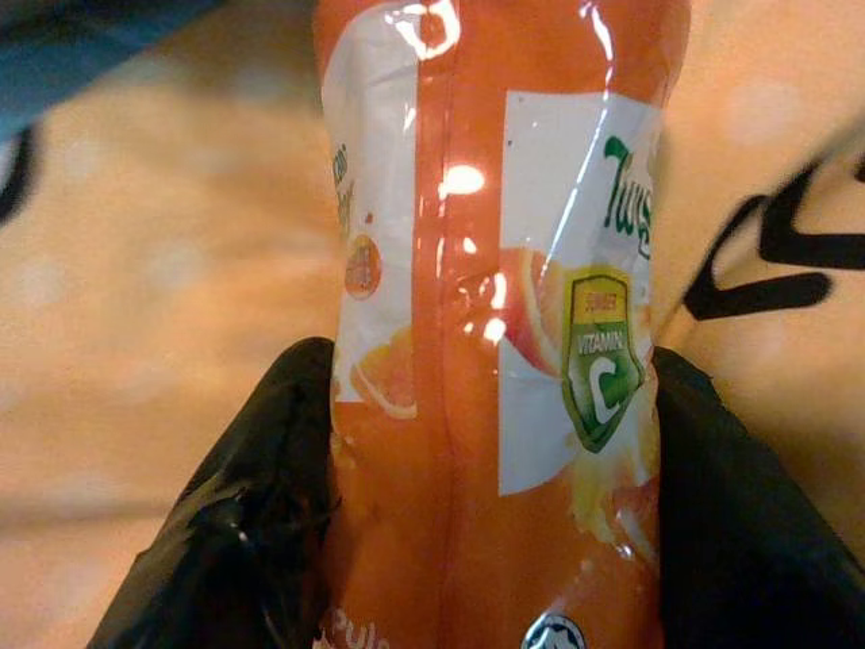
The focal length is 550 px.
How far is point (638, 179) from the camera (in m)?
0.071
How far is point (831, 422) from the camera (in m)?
0.081
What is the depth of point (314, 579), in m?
0.066
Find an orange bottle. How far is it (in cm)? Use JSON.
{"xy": [492, 271], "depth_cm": 6.4}
